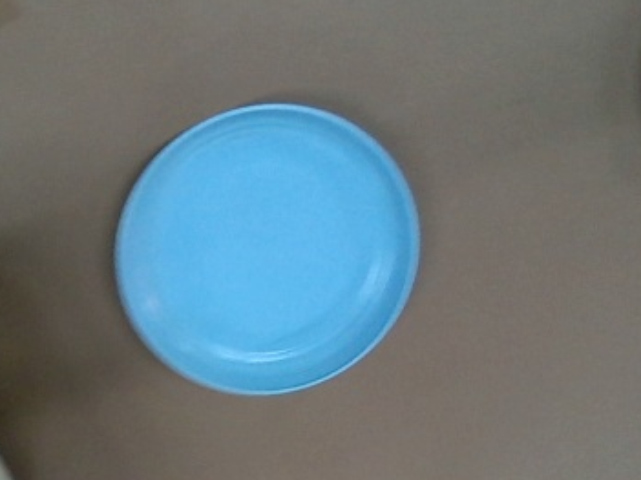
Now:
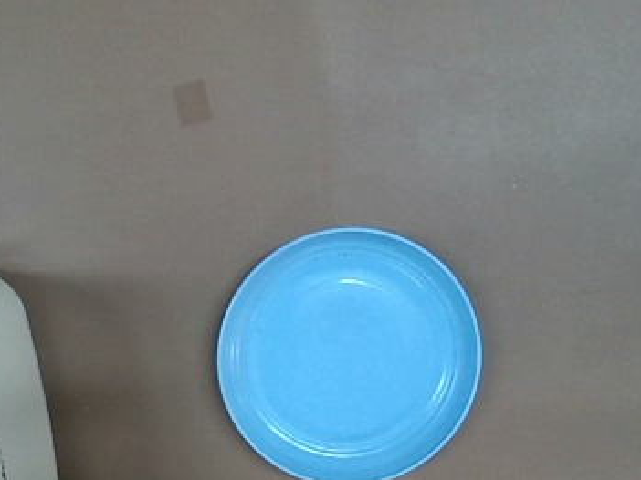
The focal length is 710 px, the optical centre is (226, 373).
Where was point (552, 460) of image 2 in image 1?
[511, 293]
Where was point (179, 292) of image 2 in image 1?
[61, 234]
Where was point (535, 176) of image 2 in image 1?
out of view
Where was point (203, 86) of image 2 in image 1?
out of view
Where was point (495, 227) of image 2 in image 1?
[399, 53]
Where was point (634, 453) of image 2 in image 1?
[594, 261]
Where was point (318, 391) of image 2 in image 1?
[247, 297]
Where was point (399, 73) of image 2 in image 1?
out of view
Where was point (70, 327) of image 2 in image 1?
out of view
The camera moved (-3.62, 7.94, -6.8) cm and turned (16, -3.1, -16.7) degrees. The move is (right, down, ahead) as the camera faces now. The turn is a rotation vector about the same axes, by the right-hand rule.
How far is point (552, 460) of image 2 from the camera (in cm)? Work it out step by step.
In image 1: (511, 293)
Lens distortion: small
Without the rotation = (511, 293) rotated by (-16, 3.1, 16.7) degrees = (546, 587)
Parallax in y = 587 − 460 = 127 px
Pixels from centre = 587 − 373 = 214 px
Depth = (focal length × move down − pixels from centre × move ahead) ÷ parallax = (710 × 7.94 − 214 × (-6.8)) ÷ 127 = (5637.4 − (-1455.2)) ÷ 127 = 7092.6 ÷ 127 = 55.8 cm
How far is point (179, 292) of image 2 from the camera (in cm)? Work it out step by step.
In image 1: (61, 234)
Lens distortion: small
Without the rotation = (61, 234) rotated by (-16, 3.1, 16.7) degrees = (121, 397)
Parallax in y = 397 − 292 = 105 px
Pixels from centre = 397 − 373 = 24 px
Depth = (focal length × move down − pixels from centre × move ahead) ÷ parallax = (710 × 7.94 − 24 × (-6.8)) ÷ 105 = (5637.4 − (-163.2)) ÷ 105 = 5800.6 ÷ 105 = 55.2 cm
